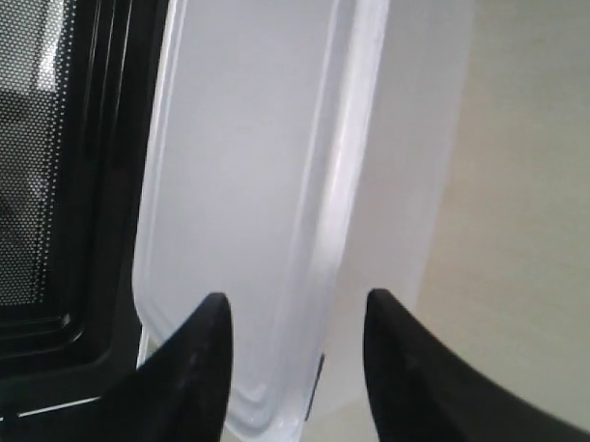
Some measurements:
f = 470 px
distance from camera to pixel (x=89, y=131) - 12 inches
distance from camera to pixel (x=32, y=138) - 12 inches
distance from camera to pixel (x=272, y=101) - 7 inches
